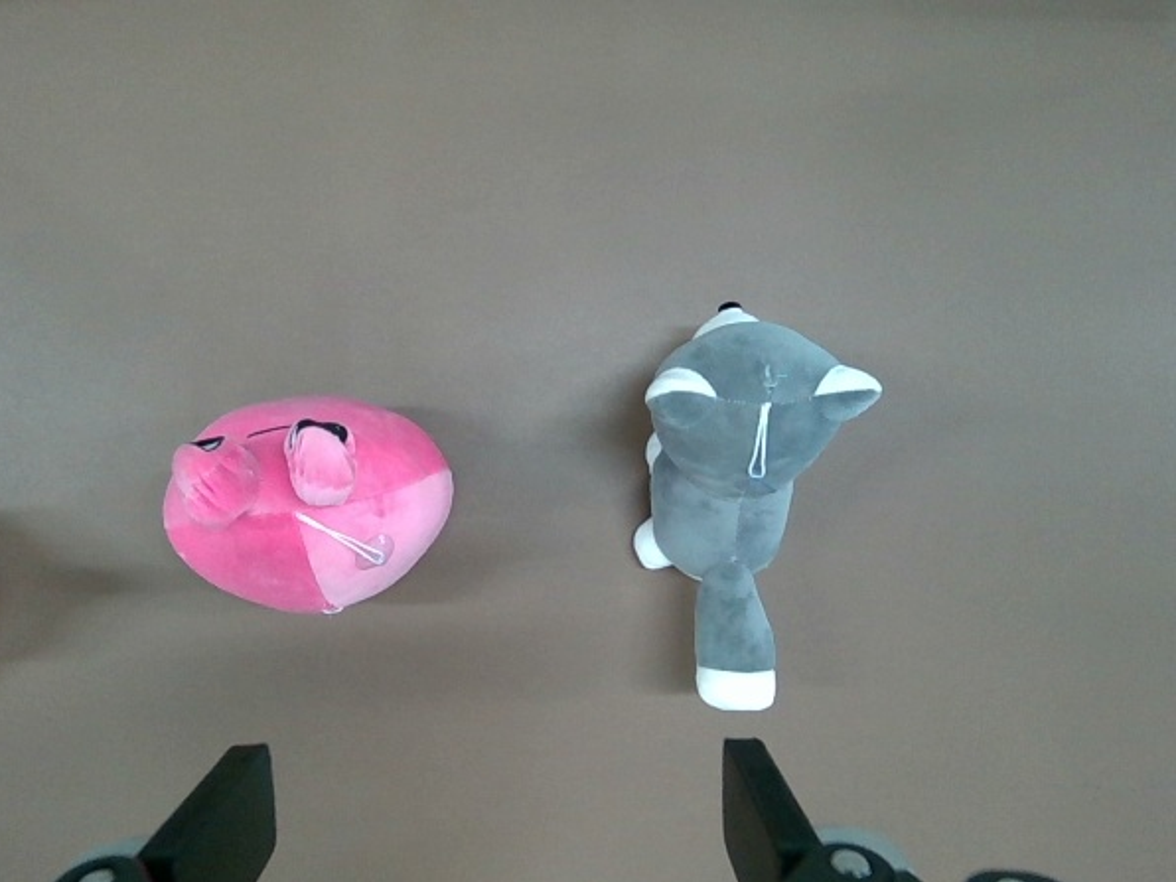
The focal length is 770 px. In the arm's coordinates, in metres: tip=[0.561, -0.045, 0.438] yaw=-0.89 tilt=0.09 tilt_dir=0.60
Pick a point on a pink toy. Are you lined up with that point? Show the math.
Pink toy: at (304, 502)
Going straight down, the gripper lands at: (526, 539)
Offset right in the picture ≈ -0.125 m
Offset up in the picture ≈ 0.039 m
Picture right, in the arm's axes = (cos(yaw), sin(yaw)) = (cos(-0.89), sin(-0.89)) = (0.629, -0.777)
Picture up, in the arm's axes = (-sin(yaw), cos(yaw)) = (0.777, 0.629)
Move = offset right × picture right + offset up × picture up = -0.125 × (0.629, -0.777) + 0.039 × (0.777, 0.629) = (-0.048, 0.122) m
Goal = tip + move = (0.561, -0.045) + (-0.048, 0.122) = (0.513, 0.077) m
Length of the move = √((-0.048)² + 0.122²) = 0.131 m
Lined up (within 0.02 m)? 0.131 ≥ 0.02, so no
